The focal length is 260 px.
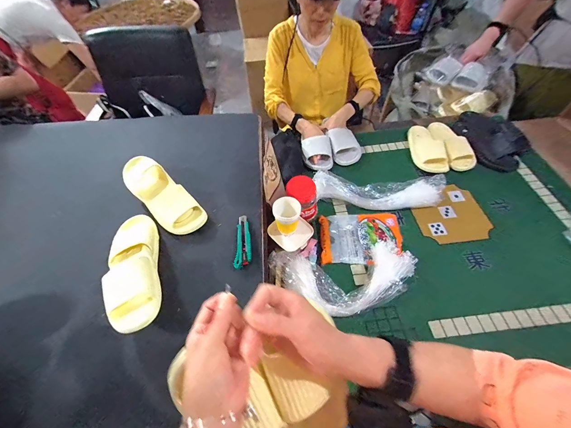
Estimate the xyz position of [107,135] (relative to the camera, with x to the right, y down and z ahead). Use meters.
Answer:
(-0.733, -0.324, 1.074)

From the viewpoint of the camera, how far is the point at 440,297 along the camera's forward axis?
2.596ft

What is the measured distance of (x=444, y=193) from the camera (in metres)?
0.842

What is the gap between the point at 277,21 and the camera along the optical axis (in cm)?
170.8

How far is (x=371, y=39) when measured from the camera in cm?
215.2

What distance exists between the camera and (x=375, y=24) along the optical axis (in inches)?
81.54

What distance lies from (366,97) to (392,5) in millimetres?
1295

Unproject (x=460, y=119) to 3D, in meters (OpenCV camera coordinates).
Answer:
(0.700, -0.377, 1.033)

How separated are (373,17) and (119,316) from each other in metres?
2.596

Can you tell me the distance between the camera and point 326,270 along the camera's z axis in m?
0.717

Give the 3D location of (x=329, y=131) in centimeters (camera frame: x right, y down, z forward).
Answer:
(16.9, -31.5, 98.8)

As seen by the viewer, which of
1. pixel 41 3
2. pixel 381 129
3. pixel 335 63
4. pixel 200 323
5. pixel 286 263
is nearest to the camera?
pixel 200 323

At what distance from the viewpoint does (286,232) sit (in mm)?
734

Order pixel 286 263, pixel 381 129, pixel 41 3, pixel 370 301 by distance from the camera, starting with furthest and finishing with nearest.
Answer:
pixel 41 3 > pixel 381 129 > pixel 286 263 > pixel 370 301

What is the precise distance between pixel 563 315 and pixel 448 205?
37.1 centimetres

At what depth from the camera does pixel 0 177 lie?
93.0 cm

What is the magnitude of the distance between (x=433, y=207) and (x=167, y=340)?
0.828 meters

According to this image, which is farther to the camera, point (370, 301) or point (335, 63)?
point (335, 63)

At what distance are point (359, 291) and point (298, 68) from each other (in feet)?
2.912

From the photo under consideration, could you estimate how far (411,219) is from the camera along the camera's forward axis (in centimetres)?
81.8

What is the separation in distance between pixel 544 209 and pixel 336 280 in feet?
2.278

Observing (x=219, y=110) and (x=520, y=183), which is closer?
(x=520, y=183)
